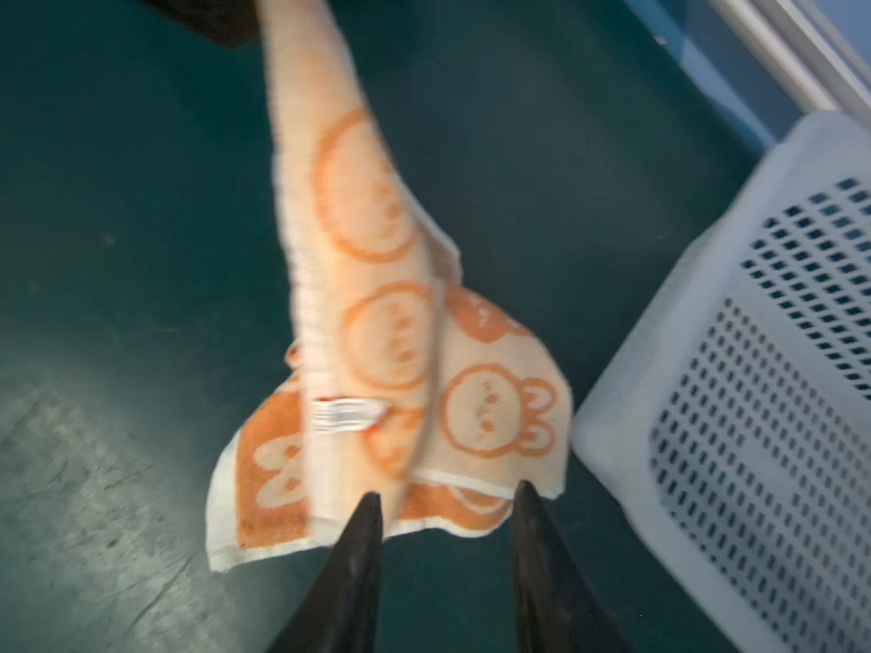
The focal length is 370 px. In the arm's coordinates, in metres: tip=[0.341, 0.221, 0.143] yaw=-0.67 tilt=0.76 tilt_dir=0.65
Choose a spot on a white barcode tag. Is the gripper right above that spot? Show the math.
White barcode tag: at (339, 416)
Spot straight below the gripper: (392, 478)
Error right in the image ≈ -0.022 m
Error up in the image ≈ 0.023 m
Image right, in the arm's axes = (cos(yaw), sin(yaw)) = (cos(-0.67), sin(-0.67)) = (0.784, -0.621)
Image up, in the arm's axes = (-sin(yaw), cos(yaw)) = (0.621, 0.784)
Move = error right · image right + error up · image up = -0.022 · (0.784, -0.621) + 0.023 · (0.621, 0.784) = (-0.003, 0.032) m
New position = tip + move = (0.341, 0.221) + (-0.003, 0.032) = (0.338, 0.253) m
Distance to move = √((-0.003)² + 0.032²) = 0.032 m
Lined up (within 0.02 m)? 0.032 ≥ 0.02, so no
